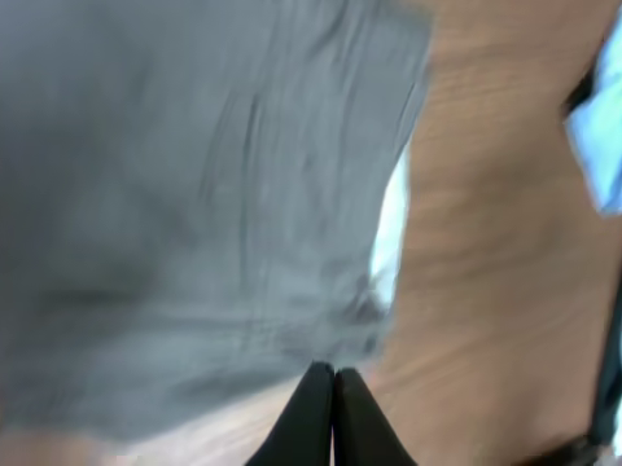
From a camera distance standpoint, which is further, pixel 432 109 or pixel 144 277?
pixel 432 109

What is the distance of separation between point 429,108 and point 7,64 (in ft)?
0.893

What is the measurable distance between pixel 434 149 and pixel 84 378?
31.1 cm

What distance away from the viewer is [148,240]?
287mm

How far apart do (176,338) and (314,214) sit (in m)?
0.136

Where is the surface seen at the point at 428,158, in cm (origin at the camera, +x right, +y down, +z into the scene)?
(9.6, -6.1, 33.8)

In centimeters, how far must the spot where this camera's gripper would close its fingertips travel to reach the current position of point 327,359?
27.8

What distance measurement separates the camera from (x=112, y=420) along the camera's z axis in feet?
1.032

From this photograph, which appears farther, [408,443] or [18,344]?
[408,443]

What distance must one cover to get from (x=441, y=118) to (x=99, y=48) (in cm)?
24.1

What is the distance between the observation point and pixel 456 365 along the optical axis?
0.420 meters

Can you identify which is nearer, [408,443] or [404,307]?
[404,307]

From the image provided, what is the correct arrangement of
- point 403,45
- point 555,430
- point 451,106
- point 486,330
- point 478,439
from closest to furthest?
1. point 403,45
2. point 451,106
3. point 486,330
4. point 478,439
5. point 555,430

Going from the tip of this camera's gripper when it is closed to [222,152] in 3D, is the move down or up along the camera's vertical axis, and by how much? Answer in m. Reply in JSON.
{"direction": "up", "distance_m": 0.088}

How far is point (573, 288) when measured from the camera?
0.445 m

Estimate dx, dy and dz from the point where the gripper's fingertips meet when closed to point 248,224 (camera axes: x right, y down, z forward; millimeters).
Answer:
(-49, -40, 211)

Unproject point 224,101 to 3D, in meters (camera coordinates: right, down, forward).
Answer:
(-0.055, -0.085, 0.277)

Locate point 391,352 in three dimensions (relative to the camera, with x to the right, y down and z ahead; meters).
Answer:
(0.075, 0.111, 0.386)

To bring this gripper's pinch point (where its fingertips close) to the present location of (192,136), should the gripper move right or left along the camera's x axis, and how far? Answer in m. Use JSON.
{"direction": "left", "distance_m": 0.081}

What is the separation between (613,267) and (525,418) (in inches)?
8.13

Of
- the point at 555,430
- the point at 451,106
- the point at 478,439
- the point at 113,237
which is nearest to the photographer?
the point at 113,237

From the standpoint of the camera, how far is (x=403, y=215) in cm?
34.6

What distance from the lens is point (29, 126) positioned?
0.247m

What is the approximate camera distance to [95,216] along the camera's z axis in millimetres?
272

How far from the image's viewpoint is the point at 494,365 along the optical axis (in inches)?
17.28

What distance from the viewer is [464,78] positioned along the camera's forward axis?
32.7cm

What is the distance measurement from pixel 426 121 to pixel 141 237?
0.227 metres
